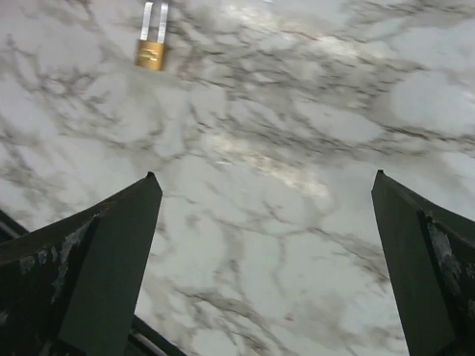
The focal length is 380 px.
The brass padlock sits 10.3 inches from the gripper's fingertips.
